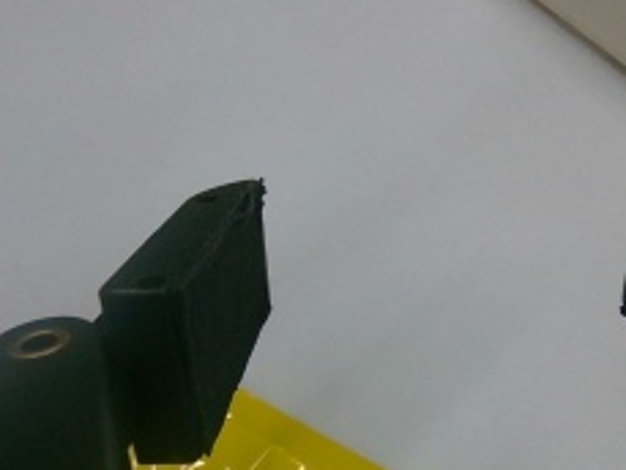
What distance is the point at (179, 165) from the camera at? Roughly is fine. Tell me briefly. -> The camera is 283 mm from the point at (179, 165).
The point at (198, 75) — depth? Roughly is fine. Tell me briefly. -> Around 319 mm.
depth from camera for the point at (230, 45)
Roughly is fine. Tell me briefly. -> It's 334 mm away.
